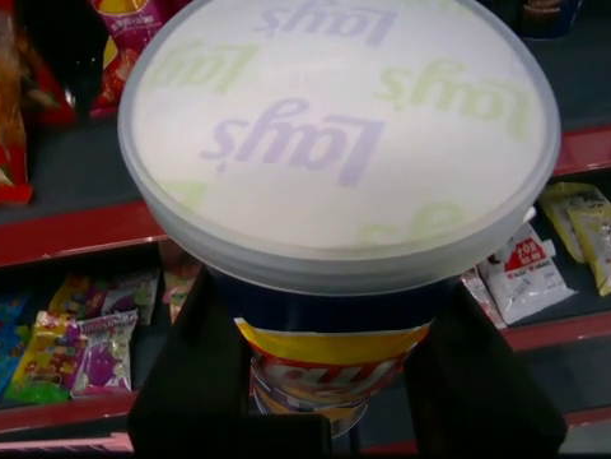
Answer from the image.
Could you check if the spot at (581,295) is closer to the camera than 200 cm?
Yes
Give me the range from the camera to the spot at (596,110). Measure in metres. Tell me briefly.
The spot at (596,110) lies at roughly 0.397 m from the camera.
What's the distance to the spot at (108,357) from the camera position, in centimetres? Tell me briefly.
The camera is separated from the spot at (108,357) by 69.7 cm.
